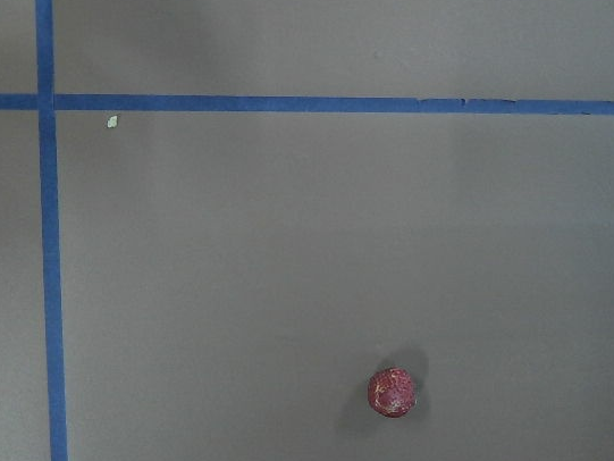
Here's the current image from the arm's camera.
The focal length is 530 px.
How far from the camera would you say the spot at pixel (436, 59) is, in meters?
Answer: Roughly 0.348 m from the viewpoint.
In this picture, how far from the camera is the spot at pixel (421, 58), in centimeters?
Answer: Approximately 34.7 cm.
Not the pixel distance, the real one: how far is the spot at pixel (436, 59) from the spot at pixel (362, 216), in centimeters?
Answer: Estimated: 11.5 cm.
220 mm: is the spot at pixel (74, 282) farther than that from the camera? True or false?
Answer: True
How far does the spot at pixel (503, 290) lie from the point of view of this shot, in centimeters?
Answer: It's 35.8 cm away.
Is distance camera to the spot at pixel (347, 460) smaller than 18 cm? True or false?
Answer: False
